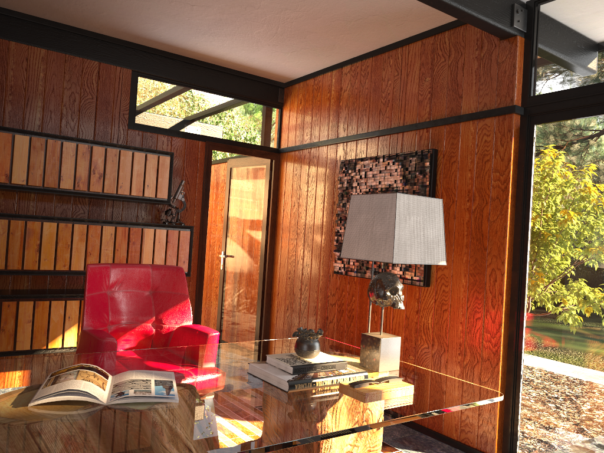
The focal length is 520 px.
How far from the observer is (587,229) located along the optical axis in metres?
2.62

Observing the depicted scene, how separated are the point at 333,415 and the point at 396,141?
241 centimetres

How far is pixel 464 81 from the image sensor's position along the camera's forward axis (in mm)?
3186

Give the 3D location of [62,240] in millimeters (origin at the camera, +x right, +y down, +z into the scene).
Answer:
(-1586, 92, 3469)

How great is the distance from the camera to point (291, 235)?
4.60 meters

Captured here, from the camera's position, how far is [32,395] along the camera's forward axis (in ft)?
5.25

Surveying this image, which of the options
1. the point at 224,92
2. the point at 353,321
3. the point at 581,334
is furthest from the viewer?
the point at 224,92

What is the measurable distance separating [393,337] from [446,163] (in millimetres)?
1451

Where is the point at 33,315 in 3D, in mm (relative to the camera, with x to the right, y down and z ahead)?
(-1747, 577, 3401)

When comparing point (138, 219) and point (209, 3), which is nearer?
point (209, 3)

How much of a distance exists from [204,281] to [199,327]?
10.5 feet

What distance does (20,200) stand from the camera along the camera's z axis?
3.60m

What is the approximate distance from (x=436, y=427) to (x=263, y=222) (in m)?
2.40

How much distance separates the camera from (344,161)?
156 inches

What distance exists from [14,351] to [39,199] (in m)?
1.05

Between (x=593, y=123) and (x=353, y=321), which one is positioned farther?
(x=353, y=321)

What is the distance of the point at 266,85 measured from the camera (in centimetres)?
473

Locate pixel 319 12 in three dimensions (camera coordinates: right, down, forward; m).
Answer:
(0.11, -1.34, 3.27)

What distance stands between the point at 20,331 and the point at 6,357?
1.30ft

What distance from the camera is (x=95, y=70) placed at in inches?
152

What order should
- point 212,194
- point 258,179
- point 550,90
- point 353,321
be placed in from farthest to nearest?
point 212,194 > point 258,179 > point 353,321 > point 550,90

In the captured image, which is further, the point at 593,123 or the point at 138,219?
the point at 138,219

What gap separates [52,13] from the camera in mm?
3551
